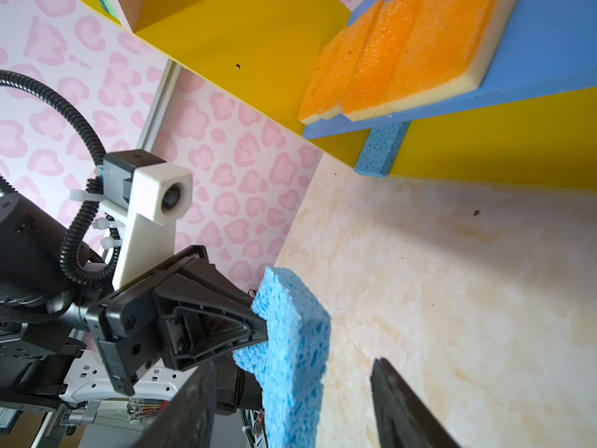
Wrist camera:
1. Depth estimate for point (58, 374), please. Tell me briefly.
Point (58, 374) has a depth from the camera of 0.385m.
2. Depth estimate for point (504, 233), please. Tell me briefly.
Point (504, 233) has a depth from the camera of 0.261m.
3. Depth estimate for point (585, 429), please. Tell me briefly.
Point (585, 429) has a depth from the camera of 0.179m.
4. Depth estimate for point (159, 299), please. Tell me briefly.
Point (159, 299) has a depth from the camera of 0.171m.
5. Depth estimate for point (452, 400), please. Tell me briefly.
Point (452, 400) has a depth from the camera of 0.250m.
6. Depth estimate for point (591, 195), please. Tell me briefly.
Point (591, 195) has a depth from the camera of 0.216m.
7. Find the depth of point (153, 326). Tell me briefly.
The photo places point (153, 326) at a depth of 0.178m.
